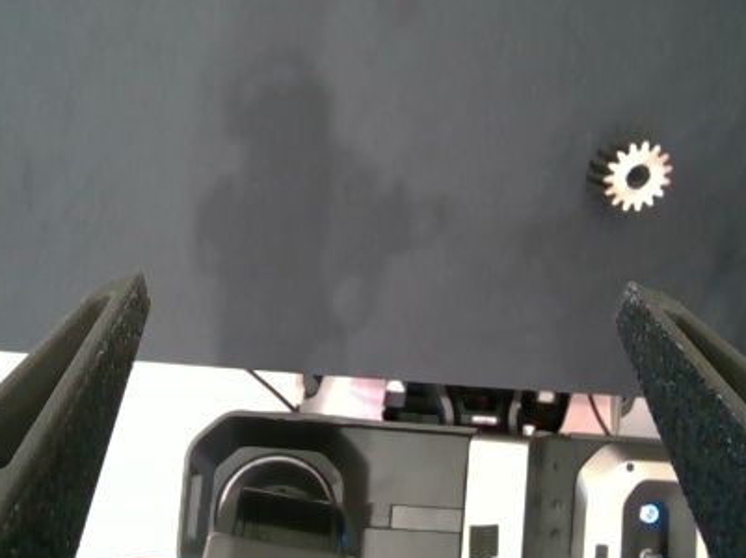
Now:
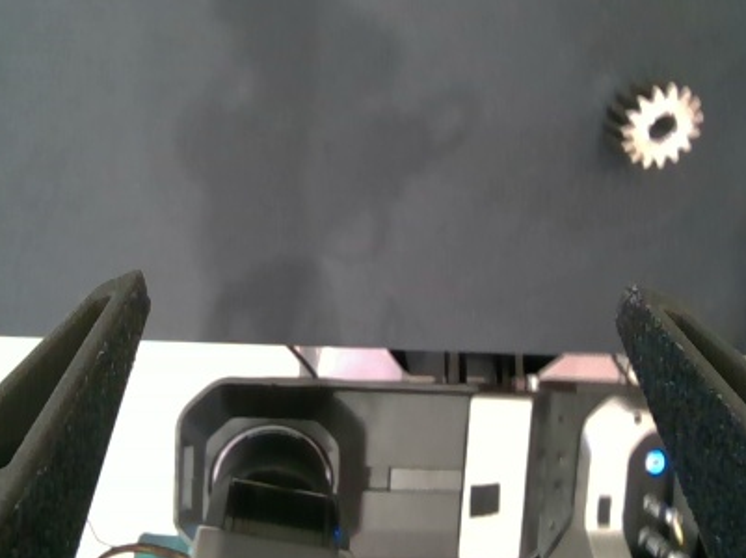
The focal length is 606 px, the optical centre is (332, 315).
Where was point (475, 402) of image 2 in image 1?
[474, 443]
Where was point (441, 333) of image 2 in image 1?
[445, 366]
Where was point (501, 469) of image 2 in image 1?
[499, 512]
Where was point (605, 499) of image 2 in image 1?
[602, 548]
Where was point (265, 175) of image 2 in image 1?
[289, 210]
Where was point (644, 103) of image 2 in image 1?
[621, 155]
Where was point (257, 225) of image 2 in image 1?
[279, 256]
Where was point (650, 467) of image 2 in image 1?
[644, 517]
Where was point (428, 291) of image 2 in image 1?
[432, 323]
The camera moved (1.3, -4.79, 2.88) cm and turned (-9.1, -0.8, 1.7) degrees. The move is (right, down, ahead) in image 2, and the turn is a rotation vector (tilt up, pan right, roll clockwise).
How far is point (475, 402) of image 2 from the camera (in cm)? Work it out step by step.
In image 1: (474, 443)
Lens distortion: small
With the camera's turn undone = (474, 443) rotated by (9.1, 0.8, -1.7) degrees = (482, 341)
Shift in y = 341 - 402 = -61 px
Pixels from centre = 341 - 315 = 26 px
Depth = (focal length × move down - pixels from centre × move ahead) / shift = (606 × (-4.79) - 26 × 2.88) / (-61) = (-2902.74 - 74.88) / (-61) = -2977.62 / (-61) = 48.8 cm
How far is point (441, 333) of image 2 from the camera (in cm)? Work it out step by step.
In image 1: (445, 366)
Lens distortion: small
With the camera's turn undone = (445, 366) rotated by (9.1, 0.8, -1.7) degrees = (454, 266)
Shift in y = 266 - 333 = -67 px
Pixels from centre = 266 - 315 = -49 px
Depth = (focal length × move down - pixels from centre × move ahead) / shift = (606 × (-4.79) - (-49) × 2.88) / (-67) = (-2902.74 - (-141.12)) / (-67) = -2761.62 / (-67) = 41.2 cm
